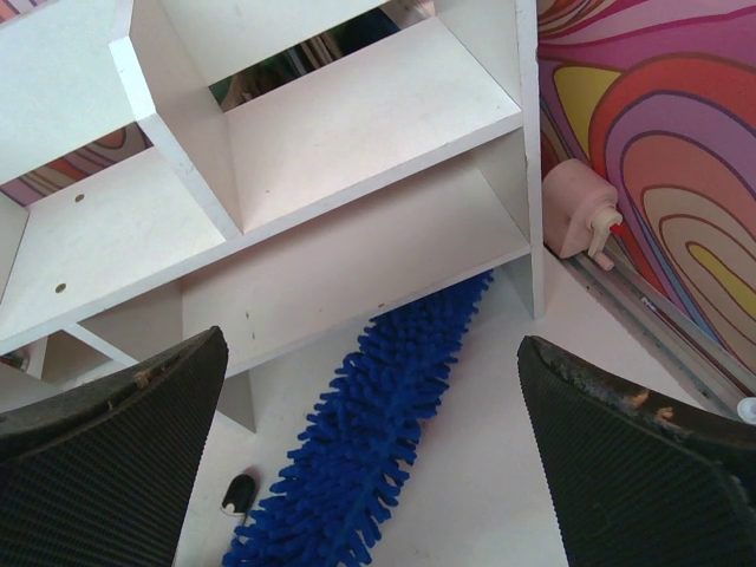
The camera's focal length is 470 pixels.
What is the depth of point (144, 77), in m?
0.22
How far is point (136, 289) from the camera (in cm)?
29.8
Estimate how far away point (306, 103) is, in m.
0.34
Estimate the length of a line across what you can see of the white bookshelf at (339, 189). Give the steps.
Real span ≈ 37.5 cm
Opposite edges: (64, 189), (539, 189)
Apparent span = 539 − 64 = 475 px
